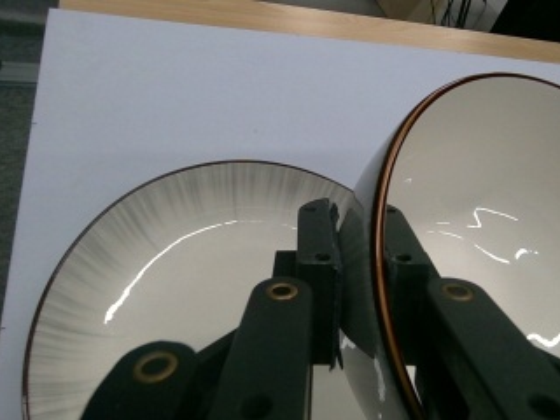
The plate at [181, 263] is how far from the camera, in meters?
0.197 meters or so.
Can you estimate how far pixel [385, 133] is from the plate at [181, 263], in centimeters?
roughly 19.7 centimeters
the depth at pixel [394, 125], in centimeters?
The depth is 31.6 centimeters.
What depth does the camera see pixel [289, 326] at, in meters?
Estimated at 0.061 meters.
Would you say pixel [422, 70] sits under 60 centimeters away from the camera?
Yep
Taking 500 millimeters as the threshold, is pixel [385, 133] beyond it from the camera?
Nope
